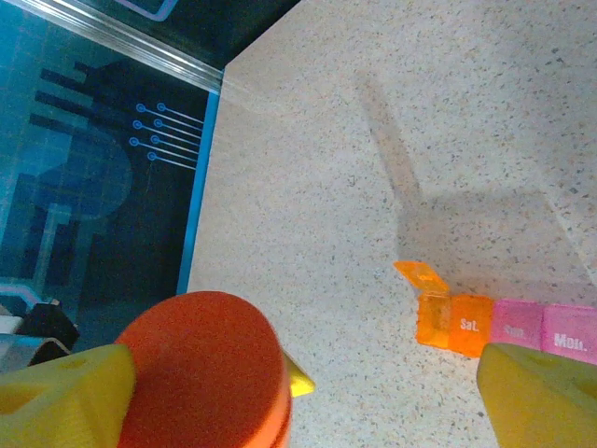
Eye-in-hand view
The containers located at (x=508, y=327) is on the left or the right of the end effector? Return JSON. Answer: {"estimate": "right"}
How far must the end effector move forward until its tips are level with the containers located at (x=508, y=327)? Report lengths in cm. Return JSON. Answer: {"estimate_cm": 10.4}
Does the end effector need a leftward or rightward shift to align with the orange bottle located at (x=205, y=369)? Return JSON. Answer: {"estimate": "left"}
